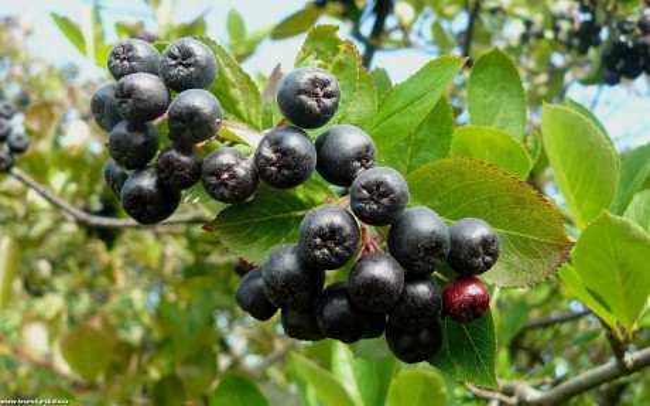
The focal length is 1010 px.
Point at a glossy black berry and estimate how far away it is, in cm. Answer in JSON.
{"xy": [418, 241], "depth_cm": 16.3}
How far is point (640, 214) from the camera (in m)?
0.214
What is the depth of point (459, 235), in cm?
16.7
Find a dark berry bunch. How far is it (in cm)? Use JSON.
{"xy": [348, 238], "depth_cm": 16.4}
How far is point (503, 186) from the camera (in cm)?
17.2
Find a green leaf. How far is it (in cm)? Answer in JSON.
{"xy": [502, 212], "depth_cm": 17.5}
